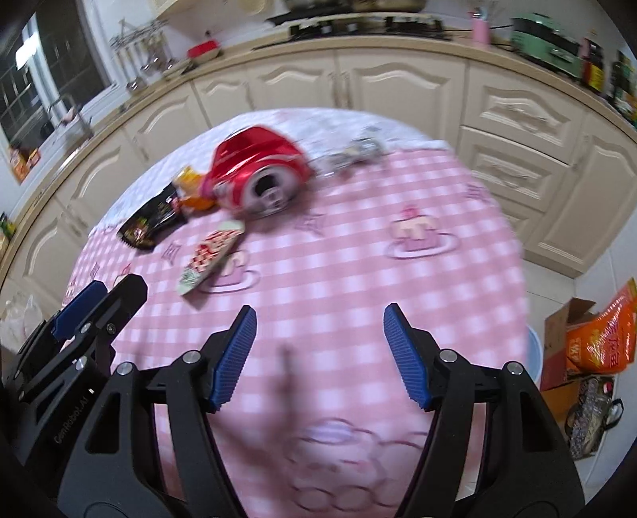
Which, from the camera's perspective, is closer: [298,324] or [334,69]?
[298,324]

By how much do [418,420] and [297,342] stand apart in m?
0.09

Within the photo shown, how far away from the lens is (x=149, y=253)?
0.22m

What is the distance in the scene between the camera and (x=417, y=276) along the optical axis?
0.518ft

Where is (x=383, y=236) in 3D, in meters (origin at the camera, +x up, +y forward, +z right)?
(0.007, 0.183, 0.048)

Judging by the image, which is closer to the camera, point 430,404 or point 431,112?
point 430,404

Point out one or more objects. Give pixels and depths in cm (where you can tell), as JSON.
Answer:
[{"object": "cardboard box", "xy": [557, 343]}, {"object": "black snack packet", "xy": [153, 219], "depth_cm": 22.9}, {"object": "orange bag", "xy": [601, 339]}, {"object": "orange wrapper", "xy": [191, 187], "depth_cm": 22.4}, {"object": "crushed red can", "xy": [259, 167], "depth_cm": 17.7}]

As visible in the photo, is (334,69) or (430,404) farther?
(334,69)

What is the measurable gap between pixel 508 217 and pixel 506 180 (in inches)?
6.86

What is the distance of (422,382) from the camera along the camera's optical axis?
6.6 centimetres

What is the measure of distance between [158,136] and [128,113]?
0.21 metres

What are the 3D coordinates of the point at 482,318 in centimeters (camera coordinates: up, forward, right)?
(-4.7, 12.9, 10.5)

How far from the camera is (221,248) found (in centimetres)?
18.9

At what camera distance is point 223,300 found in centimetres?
17.3

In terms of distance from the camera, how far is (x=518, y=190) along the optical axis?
0.64 metres

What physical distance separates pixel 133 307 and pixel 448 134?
848 millimetres

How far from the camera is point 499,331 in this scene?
0.394ft

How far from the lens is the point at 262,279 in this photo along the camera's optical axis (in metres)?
0.18
